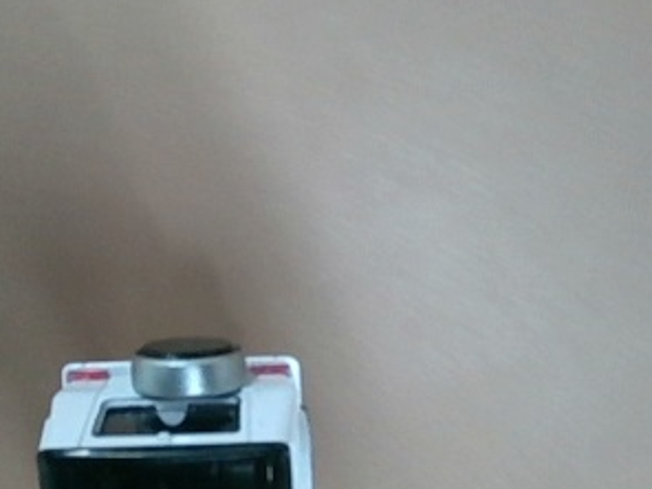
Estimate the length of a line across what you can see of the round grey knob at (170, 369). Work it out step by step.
Actual size ≈ 2.1 cm
Opposite edges: (130, 374), (242, 362)
Size in the image = √((242 - 130)² + (374 - 362)²) = 113 px
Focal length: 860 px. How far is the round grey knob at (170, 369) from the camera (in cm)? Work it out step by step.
Distance from the camera = focal length × actual size / size in the image = 860 × 2.1 / 113 = 16.0 cm
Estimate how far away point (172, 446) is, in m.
0.14
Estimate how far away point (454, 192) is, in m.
0.25
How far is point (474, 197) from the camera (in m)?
0.25
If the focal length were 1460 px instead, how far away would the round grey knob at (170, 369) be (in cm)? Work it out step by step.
Distance from the camera = focal length × actual size / size in the image = 1460 × 2.1 / 113 = 27.1 cm
